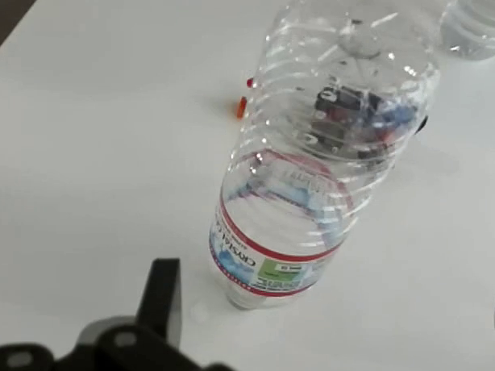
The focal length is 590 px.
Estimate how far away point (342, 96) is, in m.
0.197
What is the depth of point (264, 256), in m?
0.261
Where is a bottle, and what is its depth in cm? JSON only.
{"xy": [347, 73], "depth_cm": 19.8}
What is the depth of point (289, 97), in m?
0.206
